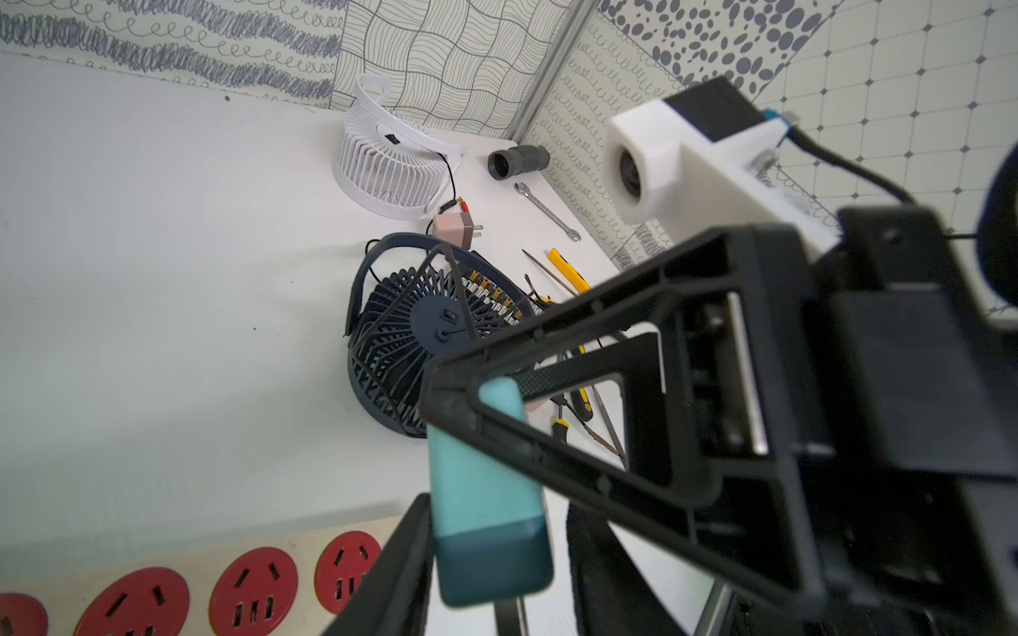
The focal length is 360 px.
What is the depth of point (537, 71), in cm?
71.2
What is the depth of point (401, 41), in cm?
52.6
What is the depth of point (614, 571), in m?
0.067
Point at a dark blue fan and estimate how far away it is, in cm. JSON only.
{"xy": [397, 338], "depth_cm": 26.9}
